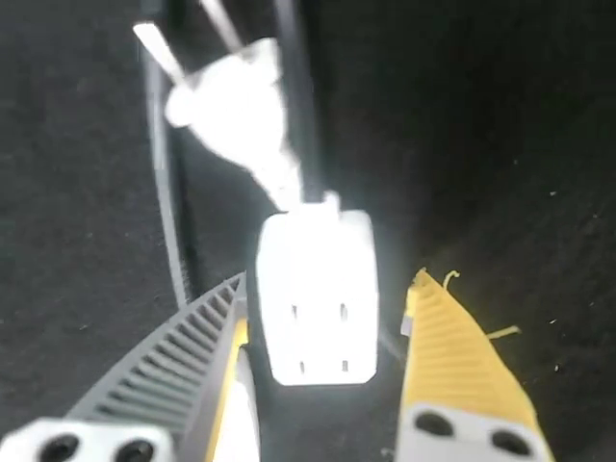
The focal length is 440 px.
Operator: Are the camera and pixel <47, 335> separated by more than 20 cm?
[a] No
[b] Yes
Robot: a
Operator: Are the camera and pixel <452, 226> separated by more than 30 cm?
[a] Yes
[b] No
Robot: b
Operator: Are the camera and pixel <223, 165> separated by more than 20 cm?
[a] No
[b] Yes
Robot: a
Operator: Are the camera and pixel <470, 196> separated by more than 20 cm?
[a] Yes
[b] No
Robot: b
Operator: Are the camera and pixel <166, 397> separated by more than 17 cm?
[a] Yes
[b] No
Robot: b
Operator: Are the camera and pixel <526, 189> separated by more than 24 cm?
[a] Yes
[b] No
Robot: b
